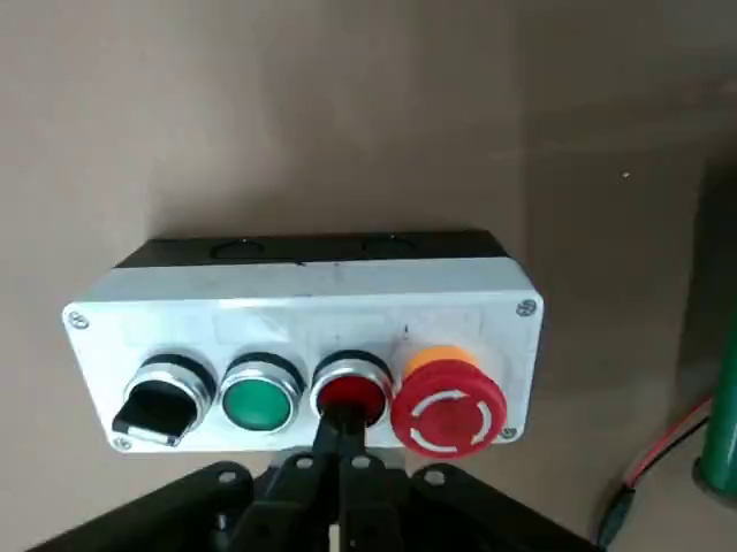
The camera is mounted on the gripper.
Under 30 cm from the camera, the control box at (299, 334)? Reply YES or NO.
YES

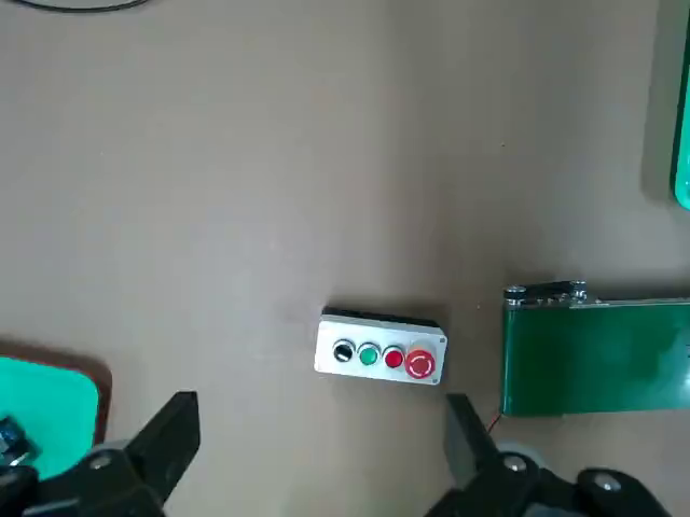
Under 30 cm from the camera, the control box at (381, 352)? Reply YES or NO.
NO

